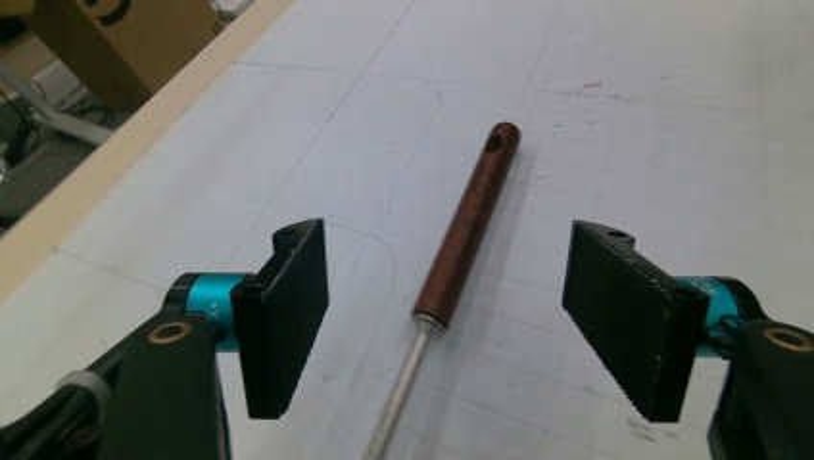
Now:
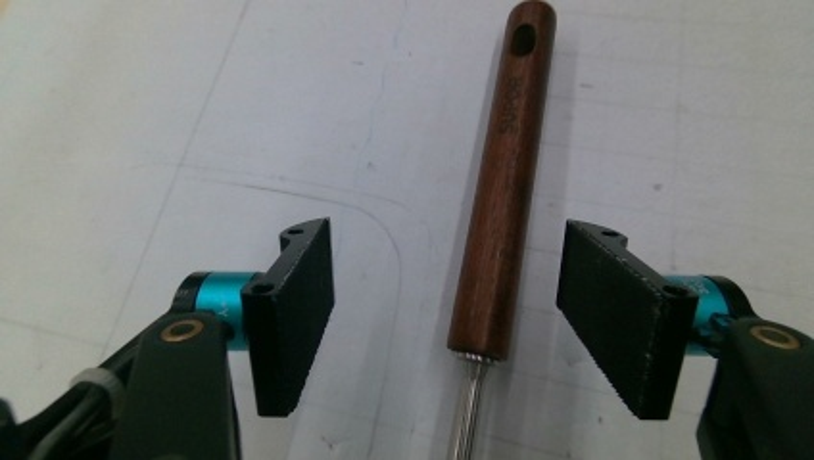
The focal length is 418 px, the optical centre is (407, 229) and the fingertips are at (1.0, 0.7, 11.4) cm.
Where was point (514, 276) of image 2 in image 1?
[462, 275]
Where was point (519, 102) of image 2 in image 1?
[483, 177]
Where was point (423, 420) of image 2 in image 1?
[392, 372]
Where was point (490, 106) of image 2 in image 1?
[468, 182]
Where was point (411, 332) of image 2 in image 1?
[395, 315]
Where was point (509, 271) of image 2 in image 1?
[458, 271]
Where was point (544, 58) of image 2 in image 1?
[508, 155]
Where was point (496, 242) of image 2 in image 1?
[452, 253]
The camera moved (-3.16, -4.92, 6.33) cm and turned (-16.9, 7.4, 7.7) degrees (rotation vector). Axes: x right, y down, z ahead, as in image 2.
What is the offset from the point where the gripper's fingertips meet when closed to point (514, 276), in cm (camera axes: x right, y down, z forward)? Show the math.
In image 1: (462, 275)
Lens distortion: small
Without the rotation = (462, 275) rotated by (16.9, -7.4, -7.7) degrees = (405, 147)
Shift in y = 147 − 276 = -129 px
Pixels from centre = 147 − 229 = -82 px
Depth = (focal length × move down − pixels from centre × move ahead) / shift = (418 × (-4.92) − (-82) × 6.33) / (-129) = (-2056.56 − (-519.06)) / (-129) = -1537.5 / (-129) = 11.9 cm
Right of the camera = (x − centre x) × depth / focal length = (514 − 407) × 11.9 / 418 = 3.0 cm
Down from the camera = (y − centre y) × depth / focal length = (276 − 229) × 11.9 / 418 = 1.3 cm
From the fingertips = (right, down, depth) − fingertips = (3.0, 1.3, 11.9) − (1.0, 0.7, 11.4) = (2.0, 0.6, 0.5) cm
If I closed now, would that point be between the fingertips? maybe
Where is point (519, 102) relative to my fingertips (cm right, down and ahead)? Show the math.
In image 1: (483, 177)
Lens distortion: small
Without the rotation = (483, 177) rotated by (16.9, -7.4, -7.7) degrees = (415, 38)
Shift in x = 415 − 519 = -104 px
Pixels from centre = 415 − 407 = 8 px
Depth = (focal length × move right − pixels from centre × move ahead) / shift = (418 × (-3.16) − 8 × 6.33) / (-104) = (-1320.88 − 50.64) / (-104) = -1371.52 / (-104) = 13.2 cm
Right of the camera = (x − centre x) × depth / focal length = (519 − 407) × 13.2 / 418 = 3.5 cm
Down from the camera = (y − centre y) × depth / focal length = (102 − 229) × 13.2 / 418 = -4.0 cm
From the fingertips = (right, down, depth) − fingertips = (3.5, -4.0, 13.2) − (1.0, 0.7, 11.4) = (2.5, -4.7, 1.8) cm
If I closed now, would that point be between the fingertips? no
